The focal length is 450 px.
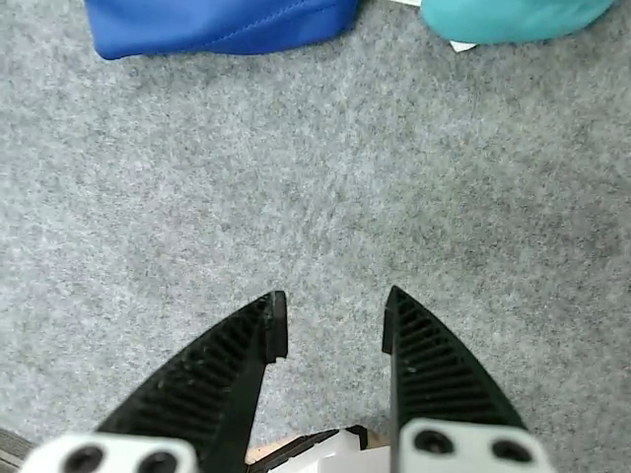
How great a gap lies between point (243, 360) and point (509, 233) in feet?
0.481

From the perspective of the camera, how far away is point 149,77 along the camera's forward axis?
201mm

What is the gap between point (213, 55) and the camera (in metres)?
0.196

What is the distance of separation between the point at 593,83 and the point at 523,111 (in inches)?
1.16

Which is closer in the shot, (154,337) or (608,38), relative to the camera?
(608,38)

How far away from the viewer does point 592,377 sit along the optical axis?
210mm

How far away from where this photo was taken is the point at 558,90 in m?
0.187

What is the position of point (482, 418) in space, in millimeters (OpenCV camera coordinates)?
(33, 34, 82)

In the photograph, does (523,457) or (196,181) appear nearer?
(523,457)

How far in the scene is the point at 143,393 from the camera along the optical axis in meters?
0.089

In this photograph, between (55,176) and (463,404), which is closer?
(463,404)

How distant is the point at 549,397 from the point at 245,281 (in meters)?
0.155

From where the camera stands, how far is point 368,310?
0.213 meters

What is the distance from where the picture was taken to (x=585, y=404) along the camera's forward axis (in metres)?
0.212

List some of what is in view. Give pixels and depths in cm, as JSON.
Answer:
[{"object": "blue shirt", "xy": [217, 20], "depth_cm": 17.0}, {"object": "teal shirt", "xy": [503, 16], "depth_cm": 15.2}]

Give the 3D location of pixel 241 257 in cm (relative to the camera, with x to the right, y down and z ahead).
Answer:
(-3.0, 1.3, 21.4)

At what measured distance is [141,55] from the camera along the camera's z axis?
19.9 cm

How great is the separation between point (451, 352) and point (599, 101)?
0.148 meters
